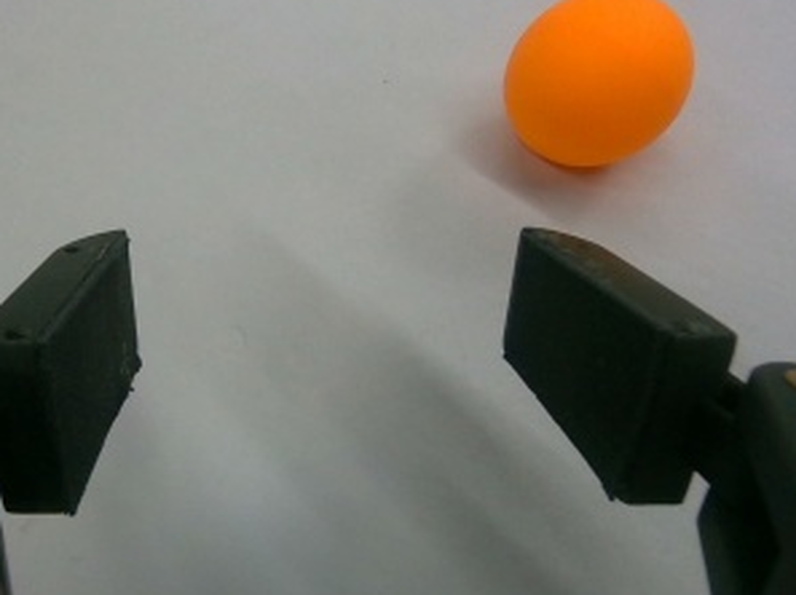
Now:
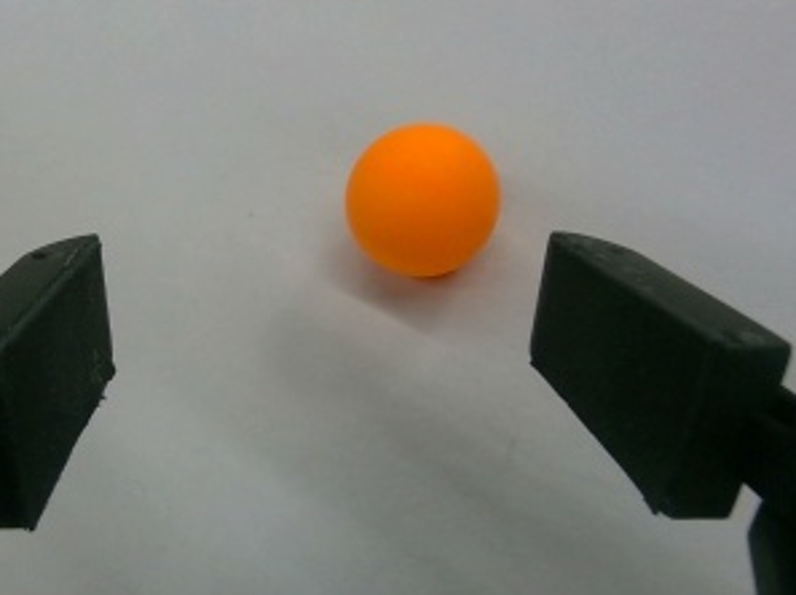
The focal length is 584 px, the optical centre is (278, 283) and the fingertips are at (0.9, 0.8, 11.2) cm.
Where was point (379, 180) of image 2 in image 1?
[546, 57]
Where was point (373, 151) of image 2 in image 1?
[548, 20]
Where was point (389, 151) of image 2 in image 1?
[566, 22]
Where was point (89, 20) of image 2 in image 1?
out of view
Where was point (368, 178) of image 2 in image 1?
[534, 52]
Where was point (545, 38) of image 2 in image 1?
out of view
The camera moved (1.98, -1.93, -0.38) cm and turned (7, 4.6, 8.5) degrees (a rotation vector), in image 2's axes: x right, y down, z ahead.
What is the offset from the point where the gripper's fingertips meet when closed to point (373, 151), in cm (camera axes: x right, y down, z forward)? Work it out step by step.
Same point in image 1: (548, 20)
Lens distortion: small
Without the rotation = (548, 20) rotated by (-7, -4.6, -8.5) degrees = (449, 78)
Parallax in x = 449 − 373 = 76 px
Pixels from centre = 449 − 278 = 171 px
Depth = (focal length × move right − pixels from centre × move ahead) / parallax = (584 × 1.98 − 171 × (-0.38)) / 76 = (1156.32 − (-64.98)) / 76 = 1221.3 / 76 = 16.1 cm
Right of the camera = (x − centre x) × depth / focal length = (373 − 278) × 16.1 / 584 = 2.6 cm
Down from the camera = (y − centre y) × depth / focal length = (151 − 283) × 16.1 / 584 = -3.6 cm
From the fingertips = (right, down, depth) − fingertips = (2.6, -3.6, 16.1) − (0.9, 0.8, 11.2) = (1.7, -4.4, 4.9) cm
Would closing now pinch that exact spot? no
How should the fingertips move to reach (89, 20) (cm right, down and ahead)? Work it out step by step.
Same point in image 1: out of view, so can't triangulate
Estimated depth ≈ 26.3 cm
Right of the camera ≈ -8.6 cm
Down from the camera ≈ -12.0 cm
From the fingertips = (right, down, depth) − fingertips = (-8.6, -12.0, 26.3) − (0.9, 0.8, 11.2) = (-9.5, -12.8, 15.1) cm
Would closing now pinch that exact spot? no
